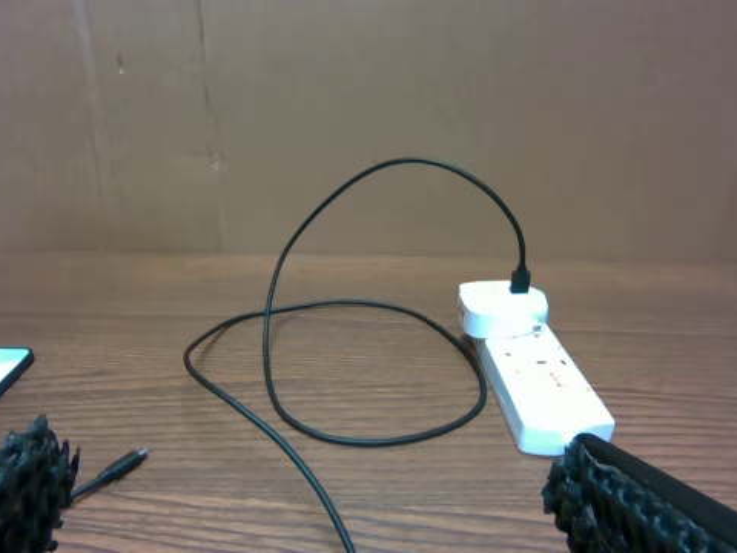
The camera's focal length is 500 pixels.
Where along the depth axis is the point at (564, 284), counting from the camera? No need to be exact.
about 22in
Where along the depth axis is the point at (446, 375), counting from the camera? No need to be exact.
about 16in
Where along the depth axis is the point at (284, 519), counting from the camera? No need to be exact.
about 11in
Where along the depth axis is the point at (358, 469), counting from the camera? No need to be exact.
about 13in
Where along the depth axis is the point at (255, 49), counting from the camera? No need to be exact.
about 21in
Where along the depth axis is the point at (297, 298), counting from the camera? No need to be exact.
about 21in
